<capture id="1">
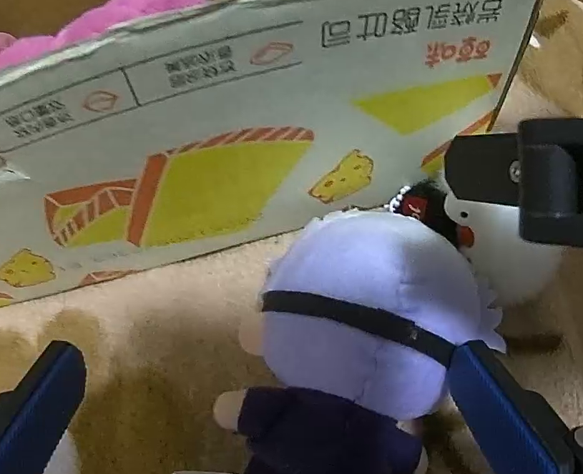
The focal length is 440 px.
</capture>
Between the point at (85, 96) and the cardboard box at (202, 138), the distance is 0.036m.
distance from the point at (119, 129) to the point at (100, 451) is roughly 0.113m
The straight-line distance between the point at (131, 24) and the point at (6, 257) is 0.104m.
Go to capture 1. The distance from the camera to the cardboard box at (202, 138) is 0.118m.
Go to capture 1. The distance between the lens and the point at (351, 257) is 0.119m.
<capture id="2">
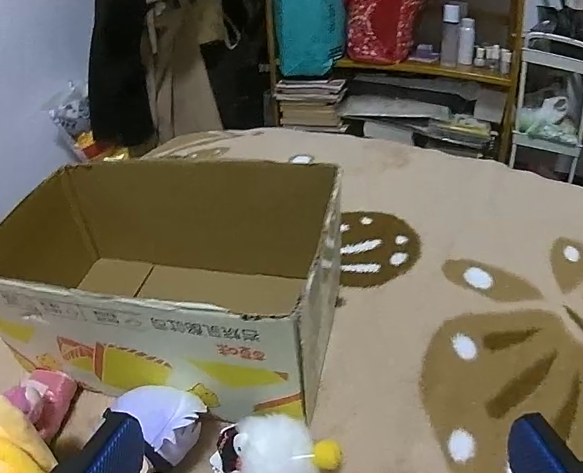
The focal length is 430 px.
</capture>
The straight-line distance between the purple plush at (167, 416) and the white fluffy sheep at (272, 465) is 0.060m.
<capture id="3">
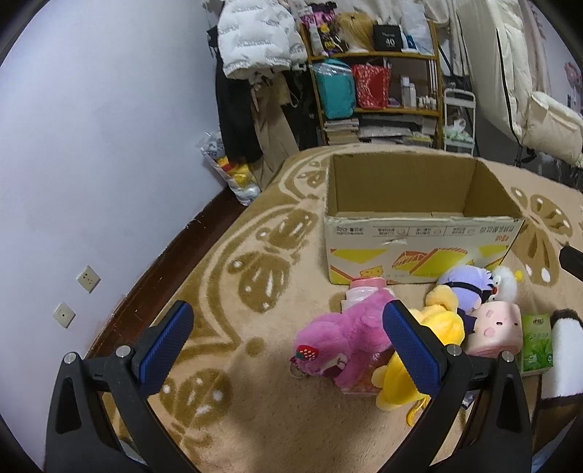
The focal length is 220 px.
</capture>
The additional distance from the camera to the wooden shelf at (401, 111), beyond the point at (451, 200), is 0.650m.
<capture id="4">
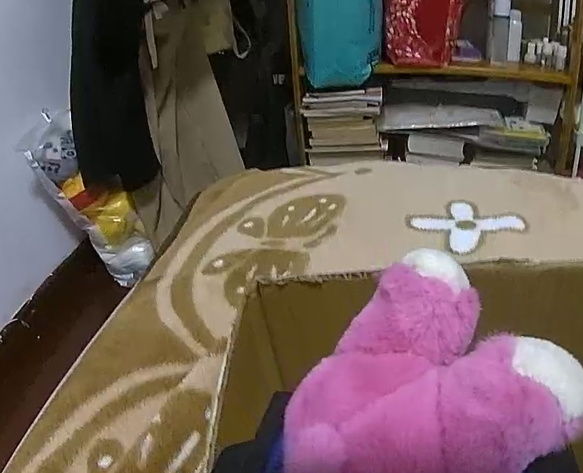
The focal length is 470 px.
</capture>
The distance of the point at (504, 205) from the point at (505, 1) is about 0.789m.
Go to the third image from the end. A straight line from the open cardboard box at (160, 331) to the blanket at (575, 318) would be 0.315m long.
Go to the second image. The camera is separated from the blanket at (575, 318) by 0.300m.
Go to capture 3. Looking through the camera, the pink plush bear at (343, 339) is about 0.170m away.
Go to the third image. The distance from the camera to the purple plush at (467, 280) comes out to 0.177m.
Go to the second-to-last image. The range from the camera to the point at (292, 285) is 0.285m.
